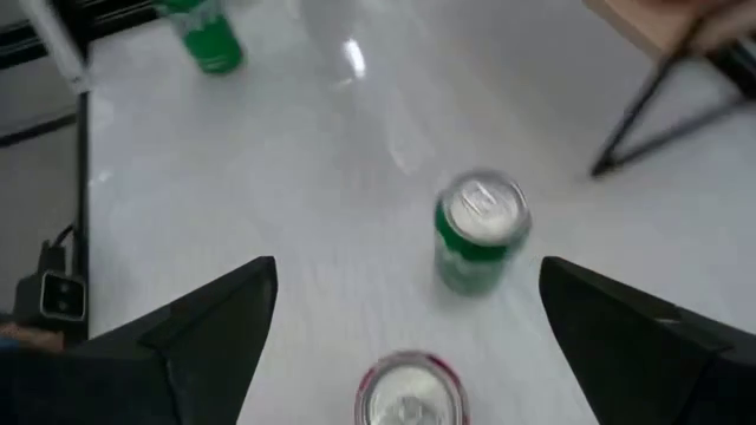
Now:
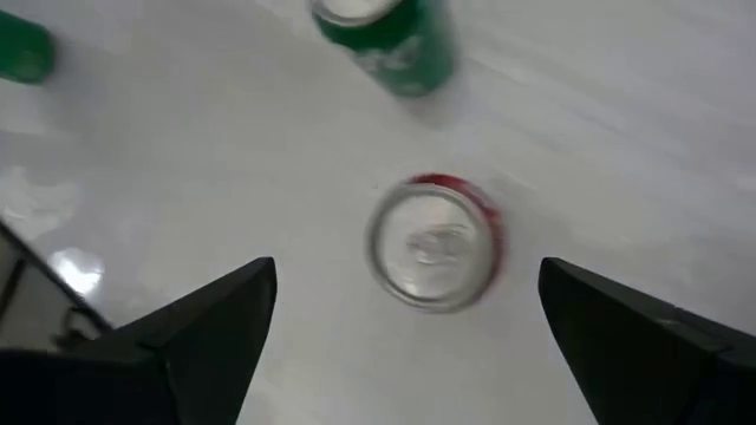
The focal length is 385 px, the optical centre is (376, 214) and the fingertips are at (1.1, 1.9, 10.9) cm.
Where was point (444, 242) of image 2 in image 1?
[424, 416]
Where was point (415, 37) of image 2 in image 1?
[488, 267]
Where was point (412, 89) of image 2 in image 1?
[455, 285]
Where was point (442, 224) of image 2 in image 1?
[428, 399]
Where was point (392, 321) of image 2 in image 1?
out of view
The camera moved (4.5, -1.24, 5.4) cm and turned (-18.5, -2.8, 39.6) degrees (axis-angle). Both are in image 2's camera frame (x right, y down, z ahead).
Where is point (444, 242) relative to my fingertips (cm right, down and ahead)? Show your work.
Match in image 1: (424, 416)
Lens distortion: small
Corrected for the turn = (424, 416) rotated by (18.5, 2.8, -39.6) degrees = (507, 212)
Shift in x = 507 - 444 = 63 px
Pixels from centre = 507 - 376 = 131 px
Depth = (focal length × move right - pixels from centre × move ahead) / shift = (385 × 4.5 - 131 × 5.4) / 63 = (1732.5 - 707.4) / 63 = 1025.1 / 63 = 16.3 cm
Right of the camera = (x - centre x) × depth / focal length = (444 - 376) × 16.3 / 385 = 2.9 cm
Down from the camera = (y - centre y) × depth / focal length = (242 - 214) × 16.3 / 385 = 1.2 cm
Offset = (right, down, depth) - fingertips = (2.9, 1.2, 16.3) - (1.1, 1.9, 10.9) = (1.8, -0.7, 5.4) cm
Between the fingers? no
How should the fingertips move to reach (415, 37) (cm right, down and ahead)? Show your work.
Match in image 1: (488, 267)
Lens distortion: small
Corrected for the turn = (488, 267) rotated by (18.5, 2.8, -39.6) degrees = (478, 55)
Shift in x = 478 - 415 = 63 px
Pixels from centre = 478 - 376 = 102 px
Depth = (focal length × move right - pixels from centre × move ahead) / shift = (385 × 4.5 - 102 × 5.4) / 63 = (1732.5 - 550.8) / 63 = 1181.7 / 63 = 18.8 cm
Right of the camera = (x - centre x) × depth / focal length = (415 - 376) × 18.8 / 385 = 1.9 cm
Down from the camera = (y - centre y) × depth / focal length = (37 - 214) × 18.8 / 385 = -8.6 cm
Offset = (right, down, depth) - fingertips = (1.9, -8.6, 18.8) - (1.1, 1.9, 10.9) = (0.8, -10.5, 7.9) cm
Between the fingers? no
